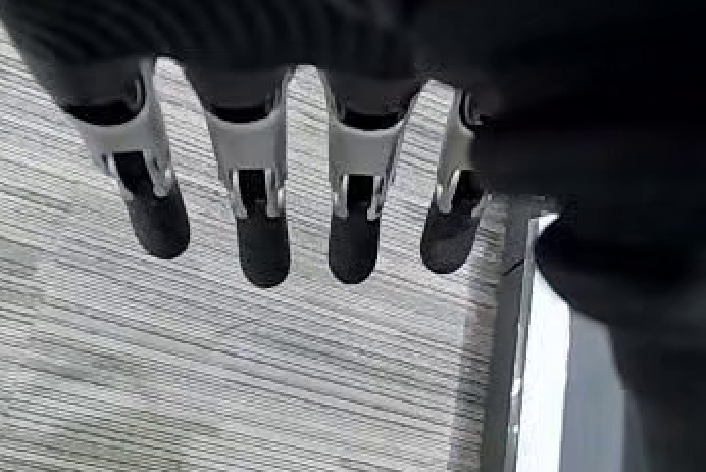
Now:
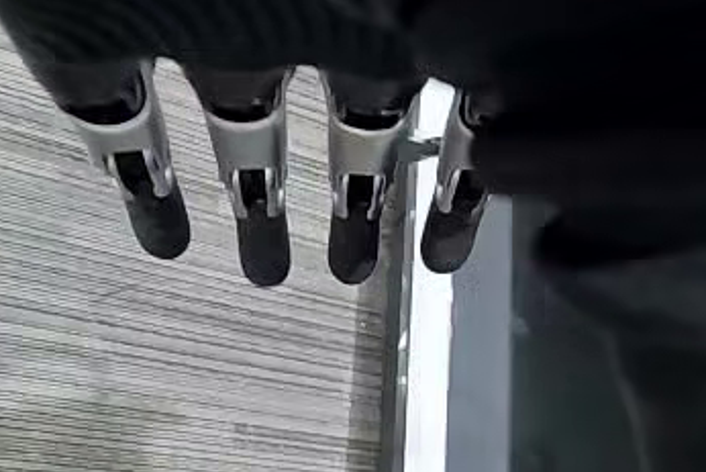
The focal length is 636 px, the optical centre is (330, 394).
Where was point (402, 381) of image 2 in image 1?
[514, 430]
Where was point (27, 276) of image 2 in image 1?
[164, 306]
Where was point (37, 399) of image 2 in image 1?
[164, 420]
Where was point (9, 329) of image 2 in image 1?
[145, 354]
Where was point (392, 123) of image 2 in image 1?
on the gripper
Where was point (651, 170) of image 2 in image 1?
on the gripper
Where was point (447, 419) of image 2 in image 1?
out of view
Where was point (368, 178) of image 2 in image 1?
on the gripper
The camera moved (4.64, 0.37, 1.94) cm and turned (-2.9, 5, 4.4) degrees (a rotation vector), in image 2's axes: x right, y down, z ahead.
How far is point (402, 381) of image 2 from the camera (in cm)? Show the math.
Same point in image 1: (514, 430)
Lens distortion: small
Without the rotation = (514, 430) rotated by (2.9, -5, -4.4) degrees = (456, 386)
Parallax in x = 456 - 402 = 54 px
Pixels from centre = 456 - 330 = 126 px
Depth = (focal length * move right - pixels from centre * move ahead) / parallax = (636 * 4.64 - 126 * 1.94) / 54 = (2951.04 - 244.44) / 54 = 2706.6 / 54 = 50.1 cm
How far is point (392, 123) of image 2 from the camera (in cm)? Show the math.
Same point in image 1: it moves with the camera, so can't triangulate
Estimated depth: about 13.9 cm
